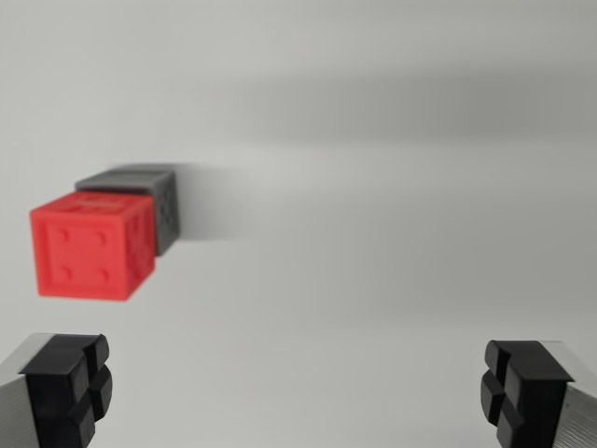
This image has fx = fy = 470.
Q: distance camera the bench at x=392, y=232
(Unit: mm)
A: 382mm.
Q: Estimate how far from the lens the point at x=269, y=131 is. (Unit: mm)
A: 363mm.
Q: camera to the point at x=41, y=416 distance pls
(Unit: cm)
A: 9.0cm.
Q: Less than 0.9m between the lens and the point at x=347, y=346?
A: Yes.
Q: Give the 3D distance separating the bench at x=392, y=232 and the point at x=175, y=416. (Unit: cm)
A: 25.5cm.
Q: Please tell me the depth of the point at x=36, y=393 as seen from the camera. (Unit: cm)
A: 8.9cm.
